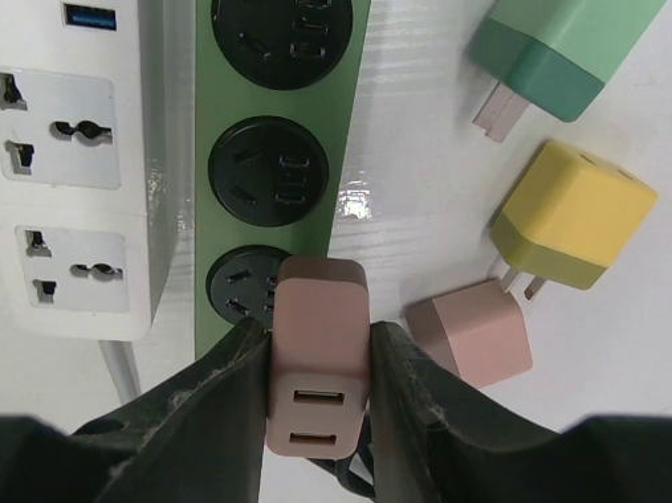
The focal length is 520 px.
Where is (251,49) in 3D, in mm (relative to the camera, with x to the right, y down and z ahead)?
(-23, -54, 139)

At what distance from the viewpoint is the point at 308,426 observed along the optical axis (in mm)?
139

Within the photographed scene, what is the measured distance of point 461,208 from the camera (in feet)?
0.68

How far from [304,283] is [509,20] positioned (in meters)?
0.10

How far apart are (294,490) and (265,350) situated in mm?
206

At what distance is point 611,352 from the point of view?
262 mm

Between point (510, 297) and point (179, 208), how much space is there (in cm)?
13.7

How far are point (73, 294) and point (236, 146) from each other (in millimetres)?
80

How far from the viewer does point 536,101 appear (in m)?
0.14

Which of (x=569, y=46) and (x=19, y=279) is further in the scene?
(x=19, y=279)

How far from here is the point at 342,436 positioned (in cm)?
14.1

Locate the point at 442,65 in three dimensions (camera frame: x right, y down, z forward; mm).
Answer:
(35, -62, 175)

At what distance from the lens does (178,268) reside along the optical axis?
8.28 inches

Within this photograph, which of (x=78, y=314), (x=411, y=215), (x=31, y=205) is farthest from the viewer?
(x=411, y=215)

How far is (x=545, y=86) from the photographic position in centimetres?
14.1

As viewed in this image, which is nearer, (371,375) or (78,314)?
(371,375)

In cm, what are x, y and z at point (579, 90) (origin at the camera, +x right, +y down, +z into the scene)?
(6.6, -4.4, 14.2)

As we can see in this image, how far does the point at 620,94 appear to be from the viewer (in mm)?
186

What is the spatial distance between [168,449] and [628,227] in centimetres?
18.1

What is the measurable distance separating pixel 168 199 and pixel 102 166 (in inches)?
1.45

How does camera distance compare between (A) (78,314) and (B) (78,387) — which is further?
(B) (78,387)

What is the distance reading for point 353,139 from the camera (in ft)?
0.61

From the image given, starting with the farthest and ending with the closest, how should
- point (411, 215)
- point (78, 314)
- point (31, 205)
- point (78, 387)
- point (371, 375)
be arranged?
point (78, 387), point (411, 215), point (78, 314), point (31, 205), point (371, 375)
